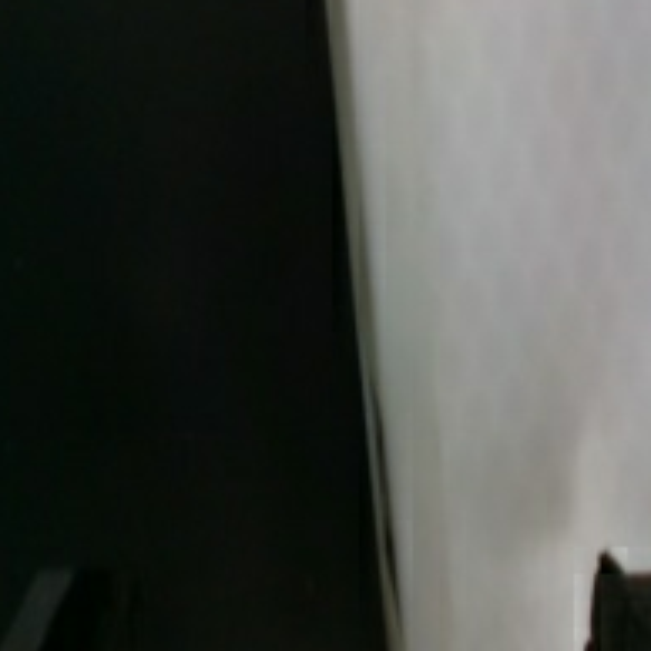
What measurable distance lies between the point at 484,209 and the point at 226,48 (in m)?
0.052

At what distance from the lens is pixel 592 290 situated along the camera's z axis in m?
0.107

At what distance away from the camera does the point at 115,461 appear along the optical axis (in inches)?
4.29

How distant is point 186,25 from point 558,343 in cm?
8.1

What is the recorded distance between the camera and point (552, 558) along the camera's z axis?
0.382 feet

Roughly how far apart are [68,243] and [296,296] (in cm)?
4.3

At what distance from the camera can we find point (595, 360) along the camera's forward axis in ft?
0.360

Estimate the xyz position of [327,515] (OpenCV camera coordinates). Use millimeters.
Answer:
(0, 23, 112)

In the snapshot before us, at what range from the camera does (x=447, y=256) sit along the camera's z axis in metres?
0.105

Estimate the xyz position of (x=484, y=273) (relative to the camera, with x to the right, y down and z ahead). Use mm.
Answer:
(32, -6, 106)

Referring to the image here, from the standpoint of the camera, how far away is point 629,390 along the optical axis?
0.111 meters

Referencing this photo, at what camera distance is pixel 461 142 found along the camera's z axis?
101mm

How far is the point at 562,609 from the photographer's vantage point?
11.9 centimetres

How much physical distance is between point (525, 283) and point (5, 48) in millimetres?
101

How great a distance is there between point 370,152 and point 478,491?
4.7 cm

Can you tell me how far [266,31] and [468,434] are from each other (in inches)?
2.40

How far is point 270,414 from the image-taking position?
4.27 inches

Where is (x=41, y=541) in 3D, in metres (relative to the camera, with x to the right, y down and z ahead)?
(-0.058, 0.025, 0.111)
